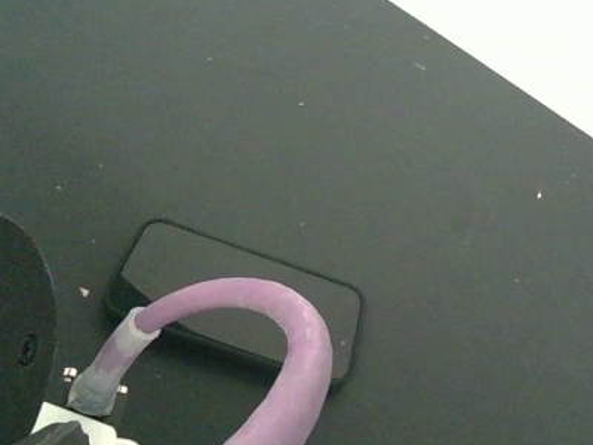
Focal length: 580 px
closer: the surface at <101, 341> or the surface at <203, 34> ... The surface at <101, 341>.
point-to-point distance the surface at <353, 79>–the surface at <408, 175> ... 119 mm.
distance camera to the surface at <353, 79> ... 540 mm.
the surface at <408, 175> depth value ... 476 mm.
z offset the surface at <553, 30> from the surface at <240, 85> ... 76 mm.
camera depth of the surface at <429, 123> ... 528 mm.
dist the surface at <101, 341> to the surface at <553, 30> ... 508 mm.
